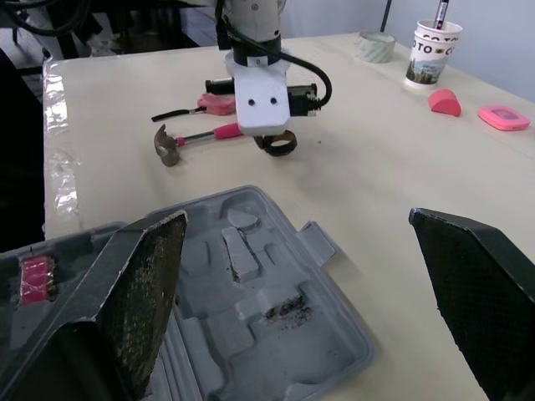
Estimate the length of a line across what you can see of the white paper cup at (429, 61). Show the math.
Real size ≈ 7.9 cm
Edges: (423, 88), (435, 41)
Size in the image = √((435 − 423)² + (88 − 41)²) = 49 px
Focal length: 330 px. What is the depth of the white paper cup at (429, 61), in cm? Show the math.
Distance from the camera = focal length × real size / size in the image = 330 × 7.9 / 49 = 53.2 cm
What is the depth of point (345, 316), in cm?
23.5
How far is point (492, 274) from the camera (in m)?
0.066
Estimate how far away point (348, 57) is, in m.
0.699
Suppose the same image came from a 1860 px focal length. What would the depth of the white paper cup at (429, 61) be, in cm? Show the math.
Distance from the camera = focal length × real size / size in the image = 1860 × 7.9 / 49 = 299.9 cm
